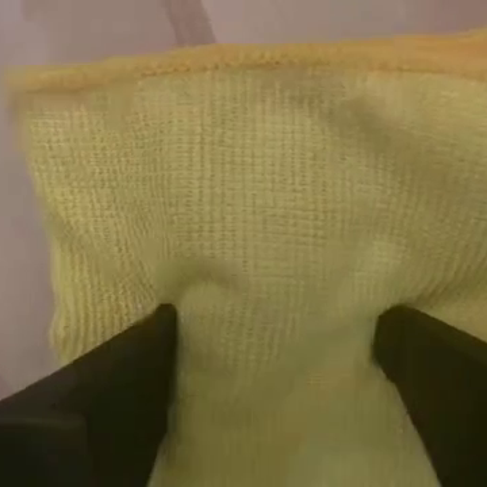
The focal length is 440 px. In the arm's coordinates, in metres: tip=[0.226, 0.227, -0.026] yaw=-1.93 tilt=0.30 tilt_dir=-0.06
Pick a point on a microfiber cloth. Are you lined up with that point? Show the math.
Microfiber cloth: pixel (352, 215)
Going straight down, the gripper lands at: (286, 321)
Offset right in the picture ≈ 0.013 m
Offset up in the picture ≈ 0.026 m
Picture right, in the arm's axes = (cos(yaw), sin(yaw)) = (cos(-1.93), sin(-1.93)) = (-0.352, -0.936)
Picture up, in the arm's axes = (-sin(yaw), cos(yaw)) = (0.936, -0.352)
Move = offset right × picture right + offset up × picture up = 0.013 × (-0.352, -0.936) + 0.026 × (0.936, -0.352) = (0.020, -0.021) m
New position = tip + move = (0.226, 0.227) + (0.020, -0.021) = (0.246, 0.206) m
Distance to move = √(0.020² + (-0.021)²) = 0.029 m
Lined up (within 0.02 m)? 0.029 ≥ 0.02, so no
